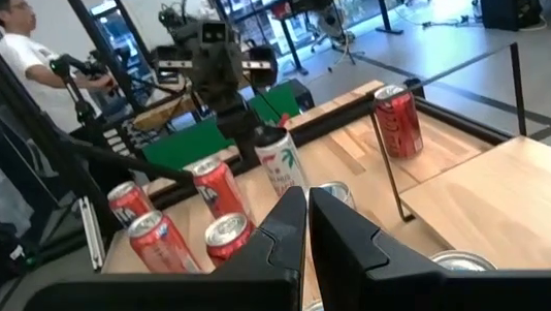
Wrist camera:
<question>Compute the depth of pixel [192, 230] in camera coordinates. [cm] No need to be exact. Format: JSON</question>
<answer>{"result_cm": 56}</answer>
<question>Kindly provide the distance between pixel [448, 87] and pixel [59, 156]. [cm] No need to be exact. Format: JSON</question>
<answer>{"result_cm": 210}</answer>
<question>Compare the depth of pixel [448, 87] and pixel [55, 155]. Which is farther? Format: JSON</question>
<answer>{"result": "pixel [448, 87]"}</answer>
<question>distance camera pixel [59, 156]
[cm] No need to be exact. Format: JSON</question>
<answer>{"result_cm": 69}</answer>
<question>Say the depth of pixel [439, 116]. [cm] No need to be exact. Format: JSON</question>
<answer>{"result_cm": 55}</answer>
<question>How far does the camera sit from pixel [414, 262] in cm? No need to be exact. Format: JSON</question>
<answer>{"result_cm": 6}</answer>
